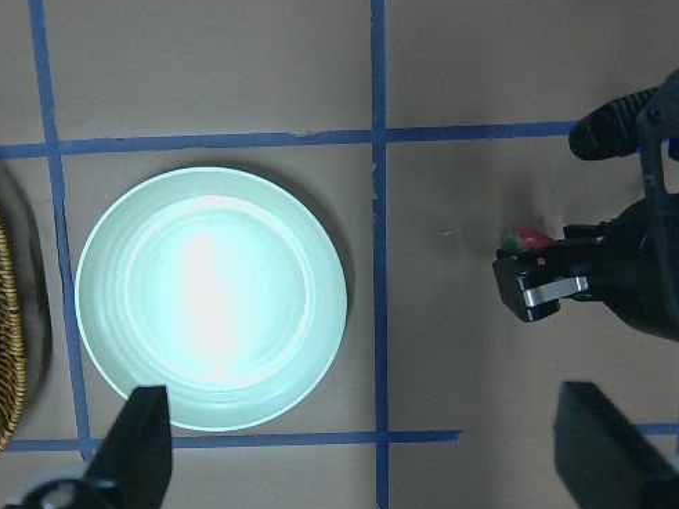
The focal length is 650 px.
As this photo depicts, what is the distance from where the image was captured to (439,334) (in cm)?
50.0

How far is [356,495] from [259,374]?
13.3 cm

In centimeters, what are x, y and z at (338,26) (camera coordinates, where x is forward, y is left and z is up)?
(45.0, 0.1, 15.9)

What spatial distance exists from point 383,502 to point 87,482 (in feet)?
1.513

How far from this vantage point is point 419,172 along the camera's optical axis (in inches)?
18.63

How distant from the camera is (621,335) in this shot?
0.503m

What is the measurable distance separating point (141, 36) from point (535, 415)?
1.350 feet

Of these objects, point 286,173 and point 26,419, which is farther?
point 26,419

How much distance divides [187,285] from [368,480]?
21.5 cm

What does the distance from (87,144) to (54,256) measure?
8.9 centimetres

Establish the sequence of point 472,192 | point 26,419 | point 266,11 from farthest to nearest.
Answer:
point 26,419
point 472,192
point 266,11

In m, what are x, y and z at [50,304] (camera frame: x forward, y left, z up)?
(0.489, 0.222, -0.039)

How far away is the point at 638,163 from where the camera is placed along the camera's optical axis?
0.475 meters

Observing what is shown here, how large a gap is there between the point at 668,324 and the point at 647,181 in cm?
6.3

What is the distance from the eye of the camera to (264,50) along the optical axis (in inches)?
17.79

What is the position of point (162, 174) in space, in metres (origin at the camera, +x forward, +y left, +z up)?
(0.447, 0.124, 0.056)

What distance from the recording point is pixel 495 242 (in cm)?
48.6

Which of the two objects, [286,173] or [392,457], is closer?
[286,173]

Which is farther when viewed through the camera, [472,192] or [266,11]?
[472,192]

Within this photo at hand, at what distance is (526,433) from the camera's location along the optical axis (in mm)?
521

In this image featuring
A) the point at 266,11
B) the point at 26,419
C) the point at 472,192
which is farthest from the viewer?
the point at 26,419

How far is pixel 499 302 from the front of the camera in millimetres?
496

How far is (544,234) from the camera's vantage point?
19.04 inches
